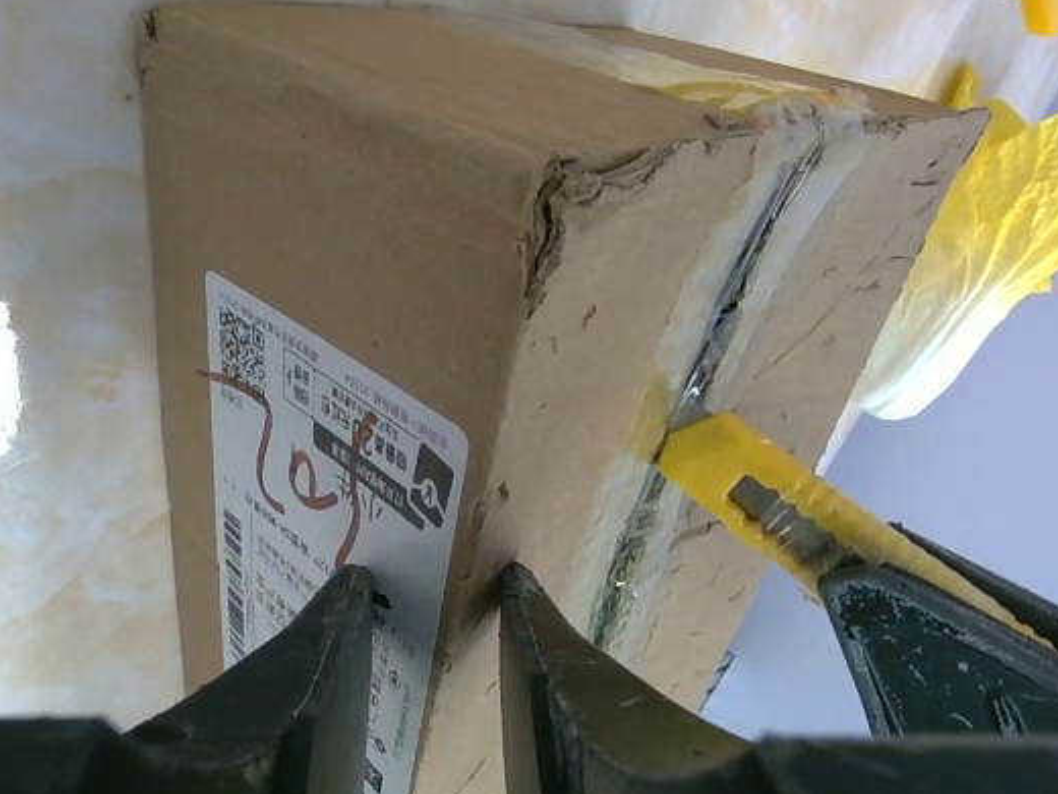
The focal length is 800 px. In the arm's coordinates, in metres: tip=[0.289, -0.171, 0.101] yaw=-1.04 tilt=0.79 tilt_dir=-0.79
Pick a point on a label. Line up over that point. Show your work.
Label: at (340, 471)
Where the gripper would land: (434, 584)
Gap right in the picture ≈ -0.008 m
Gap up in the picture ≈ 0.023 m
Picture right, in the arm's axes = (cos(yaw), sin(yaw)) = (cos(-1.04), sin(-1.04)) = (0.506, -0.862)
Picture up, in the arm's axes = (-sin(yaw), cos(yaw)) = (0.862, 0.506)
Move = gap right * picture right + gap up * picture up = -0.008 * (0.506, -0.862) + 0.023 * (0.862, 0.506) = (0.016, 0.019) m
New position = tip + move = (0.289, -0.171) + (0.016, 0.019) = (0.305, -0.152) m
Length of the move = sqrt(0.016^2 + 0.019^2) = 0.025 m
Lined up already (within 0.02 m)? 0.025 >= 0.02, so no
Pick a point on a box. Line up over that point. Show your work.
Box: at (452, 255)
Where the gripper would land: (434, 584)
Gap right in the picture ≈ -0.001 m
Gap up in the picture ≈ 0.067 m
Picture right, in the arm's axes = (cos(yaw), sin(yaw)) = (cos(-1.04), sin(-1.04)) = (0.506, -0.862)
Picture up, in the arm's axes = (-sin(yaw), cos(yaw)) = (0.862, 0.506)
Move = gap right * picture right + gap up * picture up = -0.001 * (0.506, -0.862) + 0.067 * (0.862, 0.506) = (0.057, 0.035) m
New position = tip + move = (0.289, -0.171) + (0.057, 0.035) = (0.346, -0.136) m
Length of the move = sqrt(0.057^2 + 0.035^2) = 0.067 m
Lined up already (within 0.02 m)? 0.067 >= 0.02, so no
